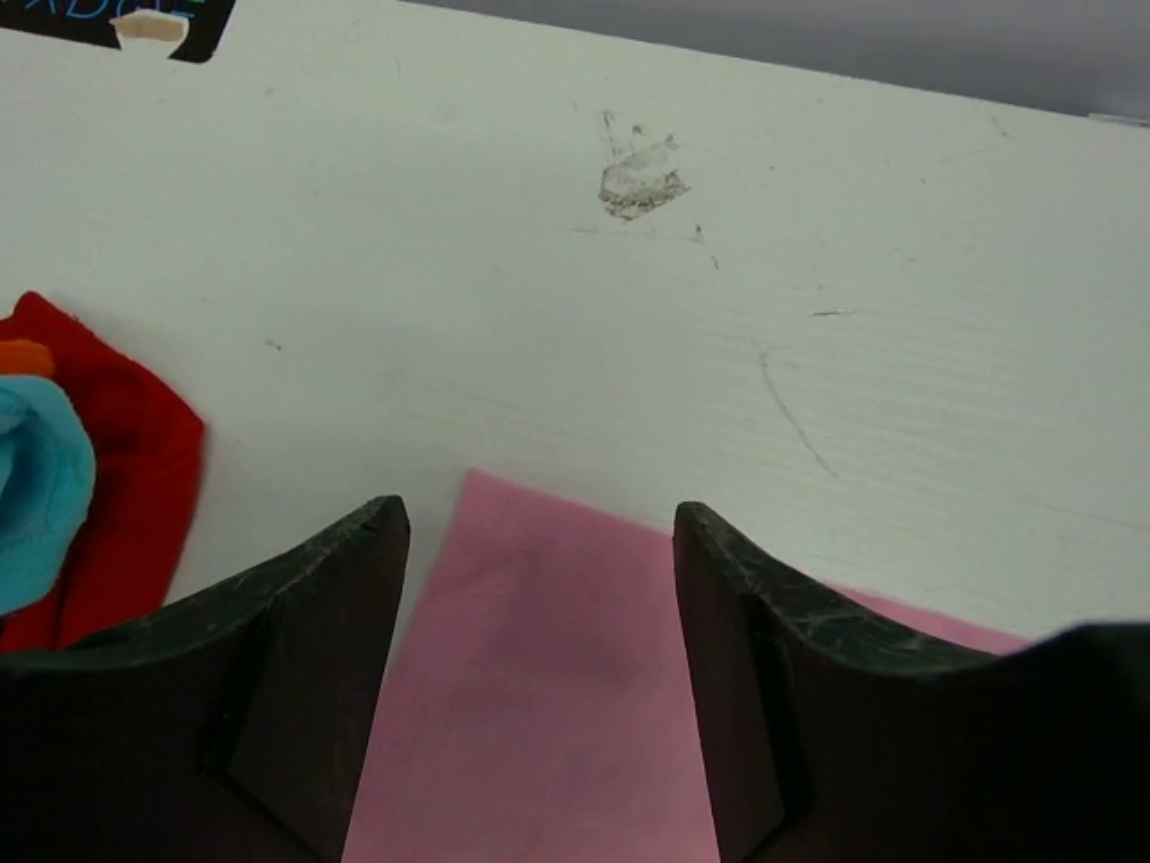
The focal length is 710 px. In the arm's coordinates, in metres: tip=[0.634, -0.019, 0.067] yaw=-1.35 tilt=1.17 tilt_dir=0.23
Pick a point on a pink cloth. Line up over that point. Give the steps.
Pink cloth: pixel (536, 738)
Where the gripper would land: (546, 546)
Gap right in the image: about -0.002 m
Gap up in the image: about -0.050 m
Image right, in the arm's axes = (cos(yaw), sin(yaw)) = (cos(-1.35), sin(-1.35)) = (0.219, -0.976)
Image up, in the arm's axes = (-sin(yaw), cos(yaw)) = (0.976, 0.219)
Move = gap right * image right + gap up * image up = -0.002 * (0.219, -0.976) + (-0.050) * (0.976, 0.219) = (-0.049, -0.009) m
New position = tip + move = (0.634, -0.019) + (-0.049, -0.009) = (0.585, -0.028) m
Length of the move = sqrt((-0.049)^2 + (-0.009)^2) = 0.050 m
Already lined up (within 0.02 m)? 0.050 >= 0.02, so no
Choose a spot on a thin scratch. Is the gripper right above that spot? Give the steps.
Thin scratch: pixel (760, 351)
Where the gripper would land: (546, 546)
Gap right in the image: about 0.061 m
Gap up in the image: about 0.055 m
Image right, in the arm's axes = (cos(yaw), sin(yaw)) = (cos(-1.35), sin(-1.35)) = (0.219, -0.976)
Image up, in the arm's axes = (-sin(yaw), cos(yaw)) = (0.976, 0.219)
Move = gap right * image right + gap up * image up = 0.061 * (0.219, -0.976) + 0.055 * (0.976, 0.219) = (0.067, -0.047) m
New position = tip + move = (0.634, -0.019) + (0.067, -0.047) = (0.701, -0.066) m
Length of the move = sqrt(0.067^2 + (-0.047)^2) = 0.082 m
Lined up (within 0.02 m)? 0.082 >= 0.02, so no
